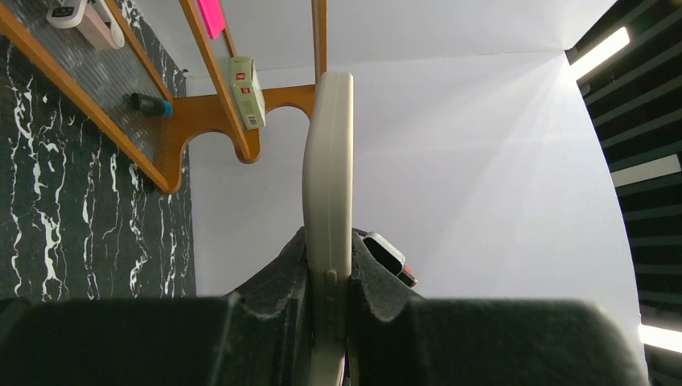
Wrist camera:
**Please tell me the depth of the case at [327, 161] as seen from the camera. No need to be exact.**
0.09 meters.

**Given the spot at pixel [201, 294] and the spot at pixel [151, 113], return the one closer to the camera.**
The spot at pixel [151, 113].

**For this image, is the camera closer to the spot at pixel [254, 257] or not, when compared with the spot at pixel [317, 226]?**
Nope.

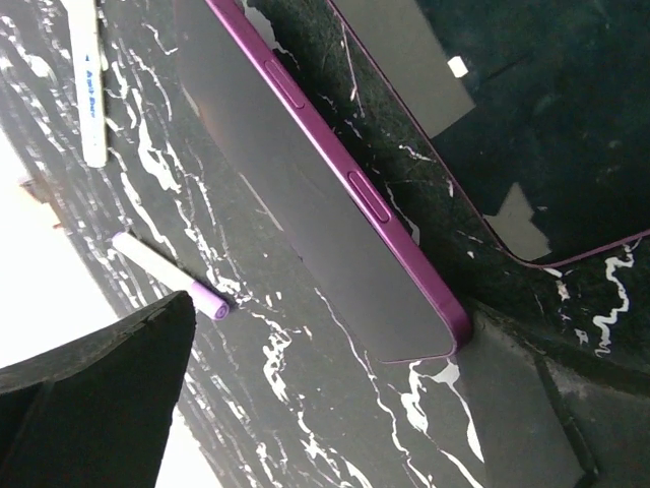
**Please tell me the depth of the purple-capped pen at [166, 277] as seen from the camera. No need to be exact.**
0.30 meters.

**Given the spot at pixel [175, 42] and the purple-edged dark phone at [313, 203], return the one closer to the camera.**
The purple-edged dark phone at [313, 203].

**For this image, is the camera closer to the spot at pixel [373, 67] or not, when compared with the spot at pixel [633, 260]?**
Nope.

